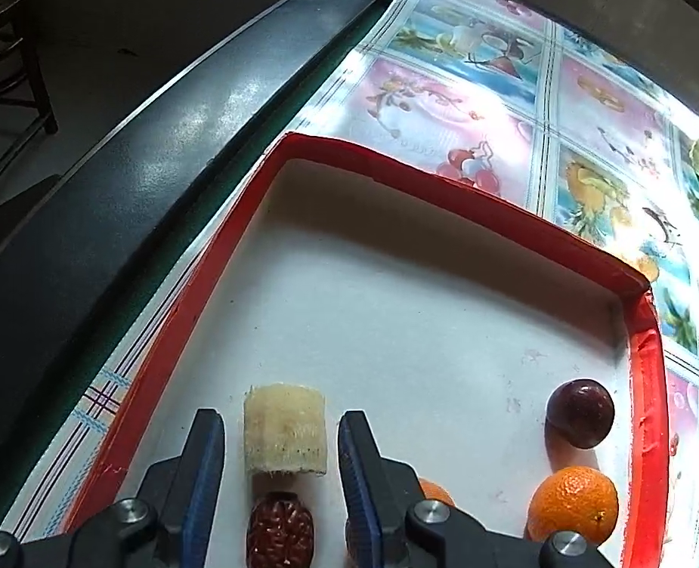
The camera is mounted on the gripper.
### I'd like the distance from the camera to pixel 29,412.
5.3 inches

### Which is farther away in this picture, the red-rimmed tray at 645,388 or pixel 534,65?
pixel 534,65

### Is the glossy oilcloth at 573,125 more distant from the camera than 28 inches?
no

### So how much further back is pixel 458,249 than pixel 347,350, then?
1.3 inches

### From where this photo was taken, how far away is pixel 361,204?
8.2 inches

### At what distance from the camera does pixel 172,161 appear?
8.2 inches

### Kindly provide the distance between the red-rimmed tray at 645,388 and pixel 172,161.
9.8 inches

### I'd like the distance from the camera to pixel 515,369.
7.5 inches

